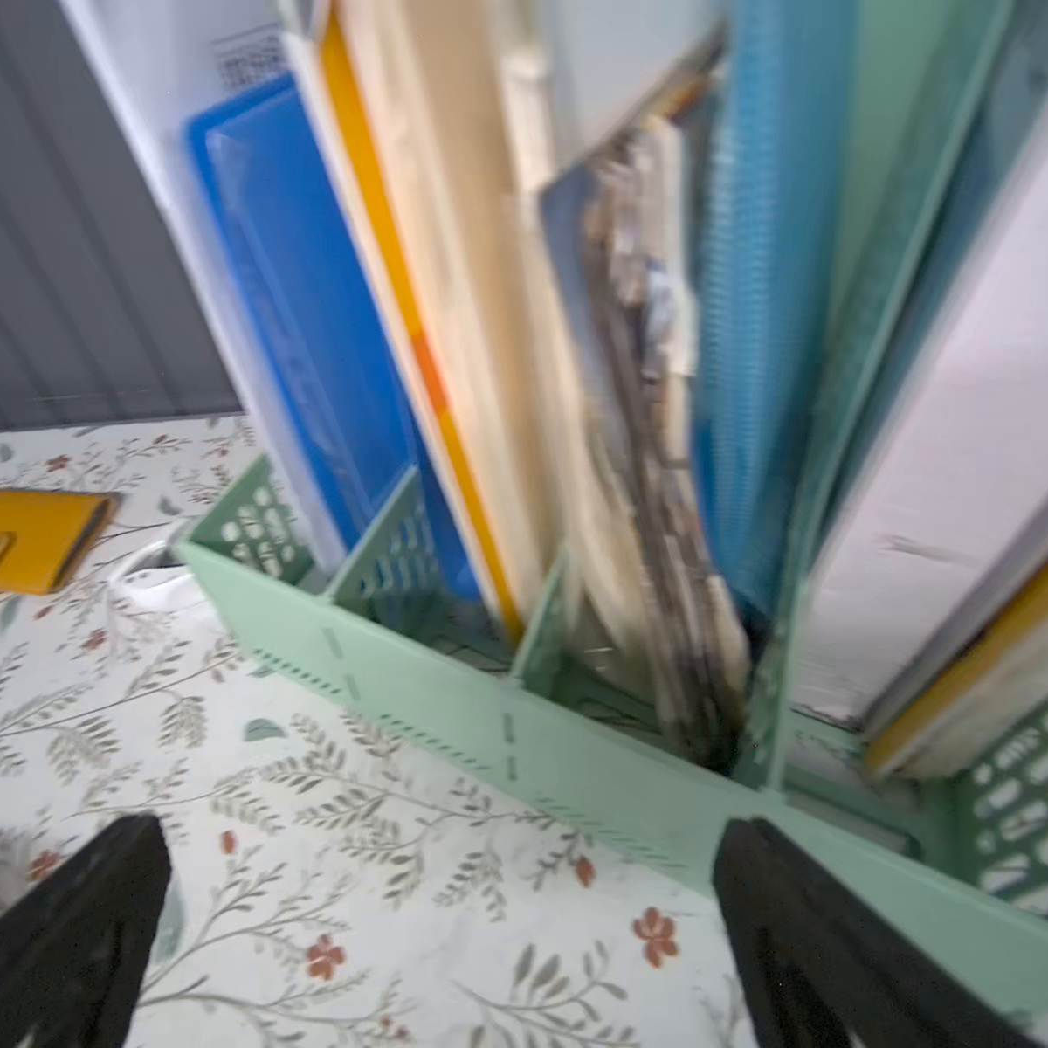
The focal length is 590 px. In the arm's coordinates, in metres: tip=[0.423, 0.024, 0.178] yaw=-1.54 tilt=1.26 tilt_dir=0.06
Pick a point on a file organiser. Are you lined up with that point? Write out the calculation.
File organiser: pixel (451, 717)
Going straight down, the gripper lands at: (500, 1024)
Offset right in the picture ~ -0.012 m
Offset up in the picture ~ 0.084 m
Picture right, in the arm's axes = (cos(yaw), sin(yaw)) = (cos(-1.54), sin(-1.54)) = (0.031, -1.000)
Picture up, in the arm's axes = (-sin(yaw), cos(yaw)) = (1.000, 0.031)
Move = offset right * picture right + offset up * picture up = -0.012 * (0.031, -1.000) + 0.084 * (1.000, 0.031) = (0.084, 0.015) m
Target = tip + move = (0.423, 0.024) + (0.084, 0.015) = (0.507, 0.039) m
Distance to move = sqrt(0.084**2 + 0.015**2) = 0.085 m
Lined up (within 0.02 m)? 0.085 >= 0.02, so no
